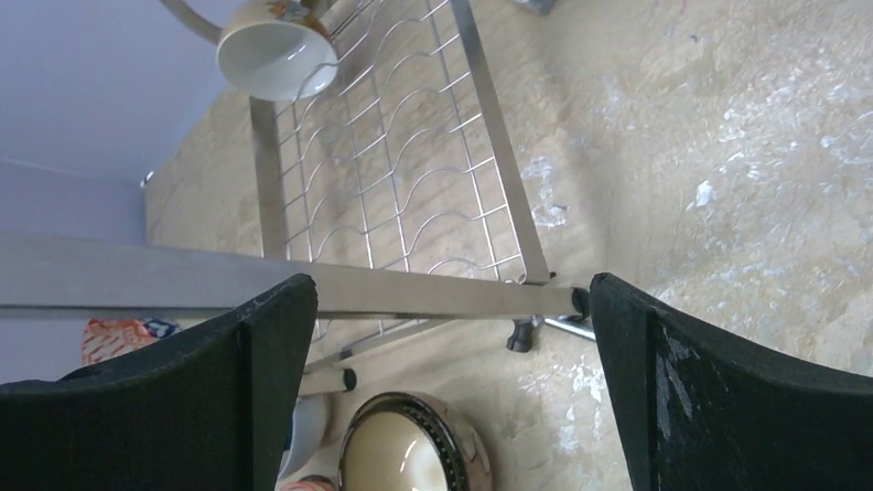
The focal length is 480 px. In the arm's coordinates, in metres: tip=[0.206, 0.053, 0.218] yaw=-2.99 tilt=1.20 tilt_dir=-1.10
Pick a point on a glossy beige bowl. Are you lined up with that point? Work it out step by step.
Glossy beige bowl: pixel (415, 447)
Where the gripper would land, going straight down: (664, 304)
Error right in the image ≈ -0.196 m
Error up in the image ≈ -0.111 m
Image right, in the arm's axes = (cos(yaw), sin(yaw)) = (cos(-2.99), sin(-2.99)) = (-0.989, -0.151)
Image up, in the arm's axes = (-sin(yaw), cos(yaw)) = (0.151, -0.989)
Move = error right × image right + error up × image up = -0.196 × (-0.989, -0.151) + (-0.111) × (0.151, -0.989) = (0.177, 0.139) m
New position = tip + move = (0.206, 0.053) + (0.177, 0.139) = (0.383, 0.192) m
Distance to move = √(0.177² + 0.139²) = 0.225 m
Lined up (within 0.02 m)? 0.225 ≥ 0.02, so no
